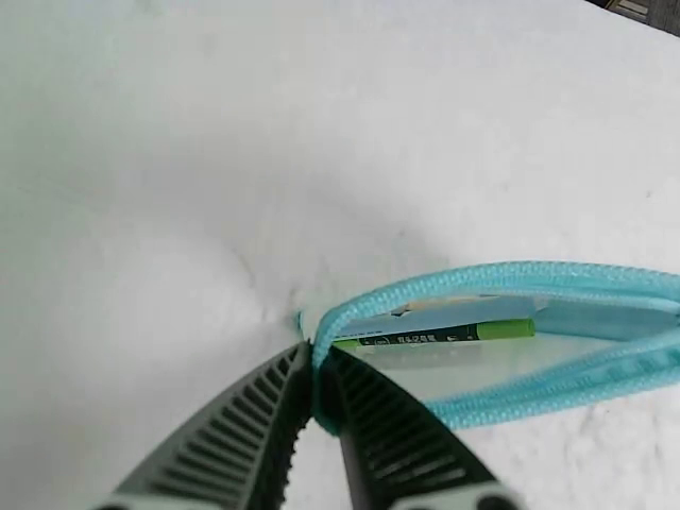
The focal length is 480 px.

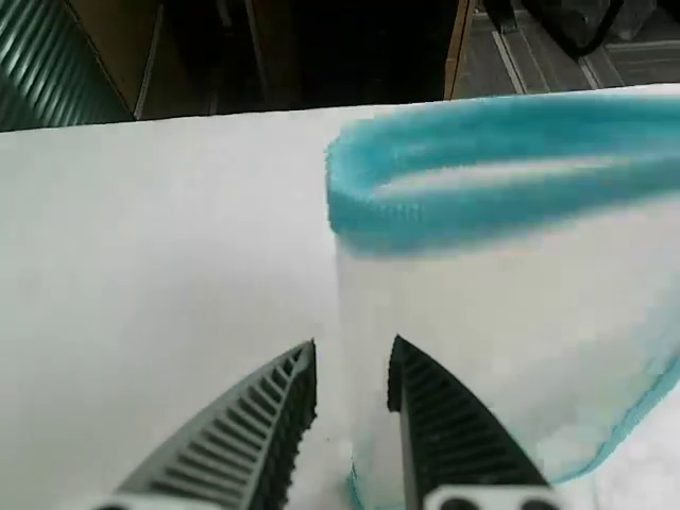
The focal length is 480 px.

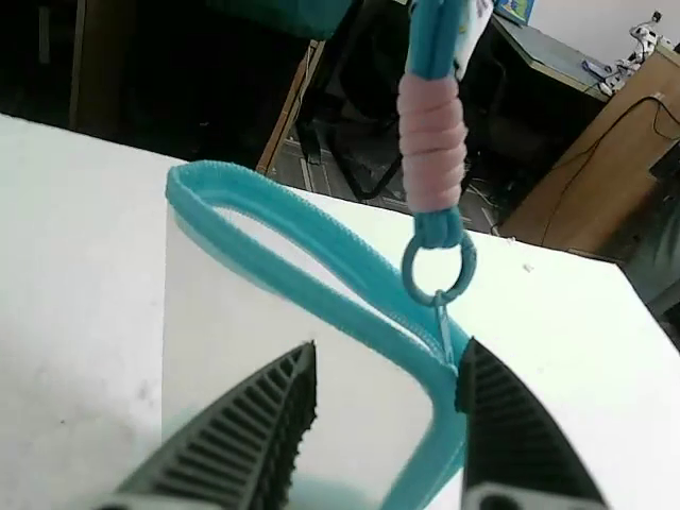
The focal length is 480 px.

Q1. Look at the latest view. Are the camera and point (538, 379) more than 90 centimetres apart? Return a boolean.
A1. False

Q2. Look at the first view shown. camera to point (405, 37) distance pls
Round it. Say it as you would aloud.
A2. Thirty-one centimetres.

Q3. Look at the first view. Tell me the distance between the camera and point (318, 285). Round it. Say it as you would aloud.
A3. Twenty-eight centimetres.

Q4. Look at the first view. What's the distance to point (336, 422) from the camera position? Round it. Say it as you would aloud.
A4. Twelve centimetres.

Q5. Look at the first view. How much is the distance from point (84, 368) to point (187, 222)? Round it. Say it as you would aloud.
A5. Ten centimetres.

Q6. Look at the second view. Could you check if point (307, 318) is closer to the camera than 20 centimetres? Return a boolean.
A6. False

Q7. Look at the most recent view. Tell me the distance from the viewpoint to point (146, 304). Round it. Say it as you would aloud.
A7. Thirty-five centimetres.

